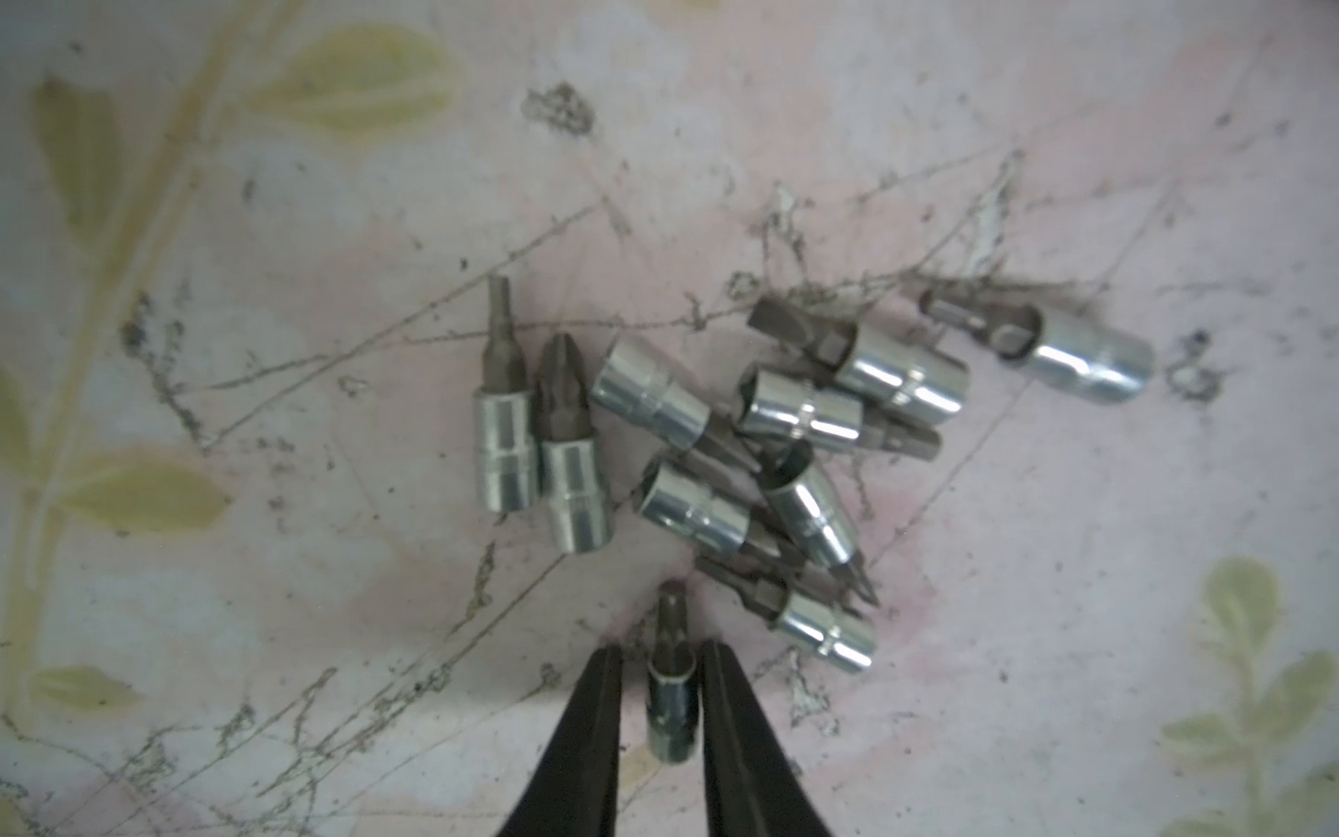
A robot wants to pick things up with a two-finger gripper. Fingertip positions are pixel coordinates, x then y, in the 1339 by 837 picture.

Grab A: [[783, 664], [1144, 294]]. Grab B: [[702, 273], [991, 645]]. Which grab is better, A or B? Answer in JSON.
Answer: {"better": "A", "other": "slips"}

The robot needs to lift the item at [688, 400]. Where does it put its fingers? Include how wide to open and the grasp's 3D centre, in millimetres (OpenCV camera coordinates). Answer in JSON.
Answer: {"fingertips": [[813, 678], [873, 221]], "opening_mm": 80, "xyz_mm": [31, 12, 82]}

